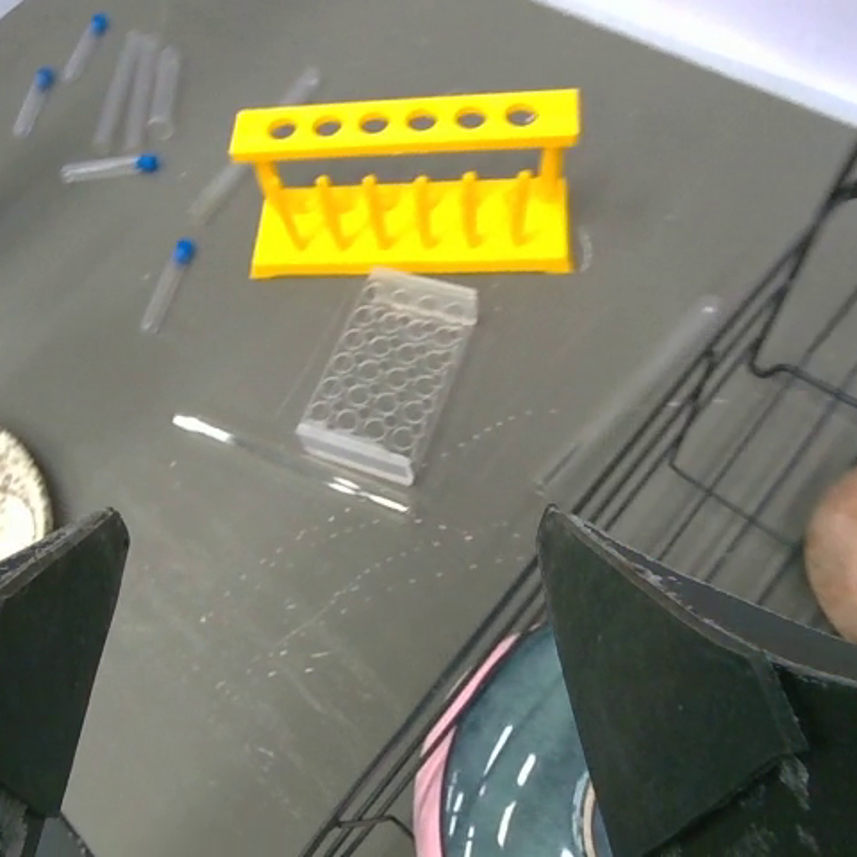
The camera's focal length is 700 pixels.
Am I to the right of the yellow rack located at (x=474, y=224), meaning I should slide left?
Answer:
no
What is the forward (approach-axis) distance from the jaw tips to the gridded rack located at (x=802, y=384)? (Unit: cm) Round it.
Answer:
~22 centimeters
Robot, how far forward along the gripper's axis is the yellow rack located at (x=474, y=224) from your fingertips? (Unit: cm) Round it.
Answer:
~34 centimeters
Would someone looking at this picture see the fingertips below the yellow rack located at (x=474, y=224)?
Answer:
yes
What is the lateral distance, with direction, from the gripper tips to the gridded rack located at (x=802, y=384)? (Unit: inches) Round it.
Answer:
right 11 inches
